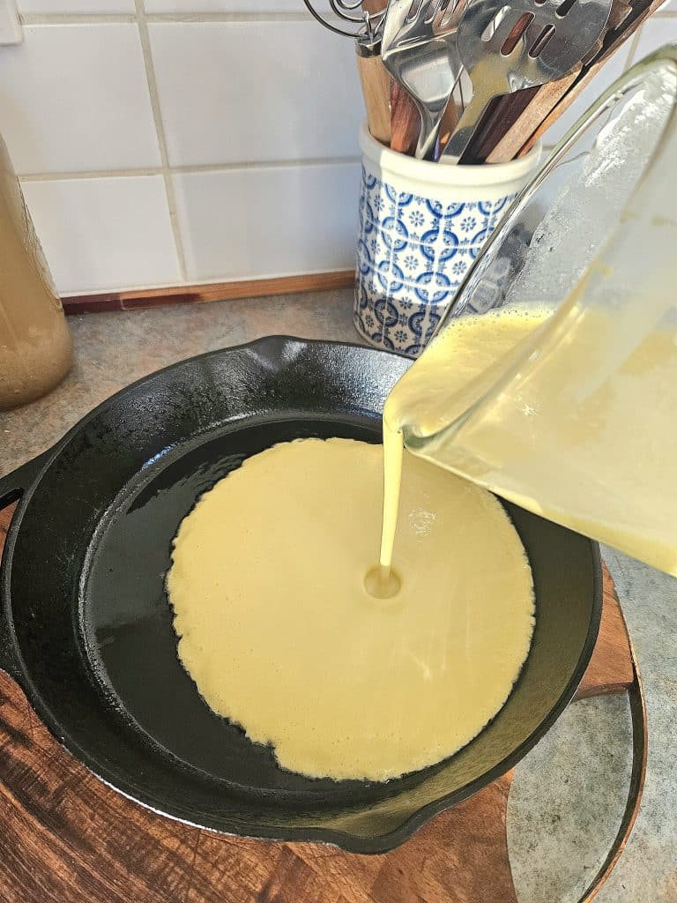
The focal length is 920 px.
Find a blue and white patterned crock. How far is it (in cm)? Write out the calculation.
Position in the image: (421, 237)
Edges: (369, 340), (457, 167)
Apparent span = sqrt((457 - 369)^2 + (340 - 167)^2) = 194 px
True span: about 16.3 cm
Distance from the camera = focal length * true span / apparent span = 920 * 16.3 / 194 = 77.3 cm
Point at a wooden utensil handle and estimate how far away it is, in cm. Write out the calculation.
Position in the image: (375, 95)
Edges: (359, 44), (386, 146)
Apparent span = sqrt((386 - 359)^2 + (146 - 44)^2) = 106 px
True span: about 8.2 cm
Distance from the camera = focal length * true span / apparent span = 920 * 8.2 / 106 = 71.2 cm
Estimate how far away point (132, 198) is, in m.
0.84
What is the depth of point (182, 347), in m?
0.89
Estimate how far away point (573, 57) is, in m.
0.65
